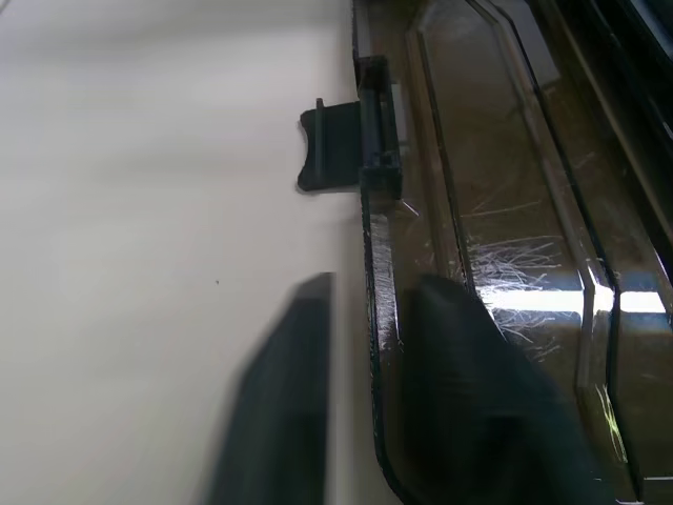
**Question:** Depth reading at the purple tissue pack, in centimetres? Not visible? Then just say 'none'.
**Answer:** none

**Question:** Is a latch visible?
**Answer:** yep

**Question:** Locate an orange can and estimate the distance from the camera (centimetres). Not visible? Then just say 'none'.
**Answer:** none

